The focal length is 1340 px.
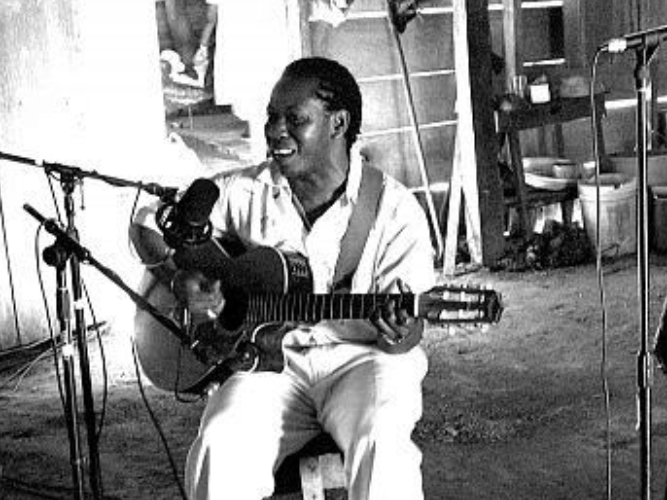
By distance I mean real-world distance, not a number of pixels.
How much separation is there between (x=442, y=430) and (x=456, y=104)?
12.3ft

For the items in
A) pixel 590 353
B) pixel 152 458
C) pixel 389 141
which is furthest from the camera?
pixel 389 141

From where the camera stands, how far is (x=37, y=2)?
706 cm

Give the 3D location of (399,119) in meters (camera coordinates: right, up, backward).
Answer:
(0.44, 0.87, -9.00)

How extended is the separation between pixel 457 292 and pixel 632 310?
12.9 ft

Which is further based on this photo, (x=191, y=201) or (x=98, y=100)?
(x=98, y=100)

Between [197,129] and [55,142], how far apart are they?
198 inches

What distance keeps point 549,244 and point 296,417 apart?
4.89 meters

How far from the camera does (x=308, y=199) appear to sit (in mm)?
4058

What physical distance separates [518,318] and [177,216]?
3.91m

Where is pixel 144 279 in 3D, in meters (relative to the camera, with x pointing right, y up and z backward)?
(-0.57, -0.09, -4.20)

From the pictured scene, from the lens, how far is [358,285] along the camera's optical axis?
3.92 metres

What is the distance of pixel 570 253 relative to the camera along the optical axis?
28.1 feet

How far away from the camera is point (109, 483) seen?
5.32 m

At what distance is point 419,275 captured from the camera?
3.87 m

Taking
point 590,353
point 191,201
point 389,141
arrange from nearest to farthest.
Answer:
point 191,201 → point 590,353 → point 389,141

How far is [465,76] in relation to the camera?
8278mm

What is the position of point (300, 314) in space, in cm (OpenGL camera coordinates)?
(-9, -18, -383)

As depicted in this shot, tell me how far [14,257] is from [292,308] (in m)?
3.65

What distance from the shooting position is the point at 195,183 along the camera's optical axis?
3.78m

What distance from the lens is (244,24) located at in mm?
10263

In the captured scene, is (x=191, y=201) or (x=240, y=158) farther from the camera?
(x=240, y=158)

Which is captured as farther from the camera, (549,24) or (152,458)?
(549,24)
